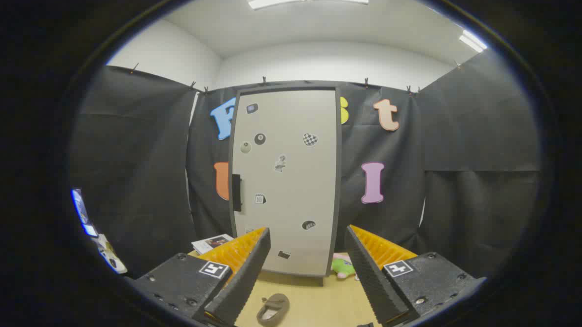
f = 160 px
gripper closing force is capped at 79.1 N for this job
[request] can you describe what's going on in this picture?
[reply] a gripper with two dark jaws and orange-yellow inner parts is pointed at a tall light grey panel with stickers on it and a dark handle on its left side. black fabric hangs around the space with big colorful letters on it. a shoe-like item sits low down in front of the panel, with a green and pink item off to the right.
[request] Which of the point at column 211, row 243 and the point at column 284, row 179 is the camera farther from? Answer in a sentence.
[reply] The point at column 211, row 243 sits farther back.
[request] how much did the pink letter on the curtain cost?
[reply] can't tell from a photo
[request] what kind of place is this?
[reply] it's an indoor space closed off with black curtains, under a white ceiling with lights.
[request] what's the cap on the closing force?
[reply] 79.1 N
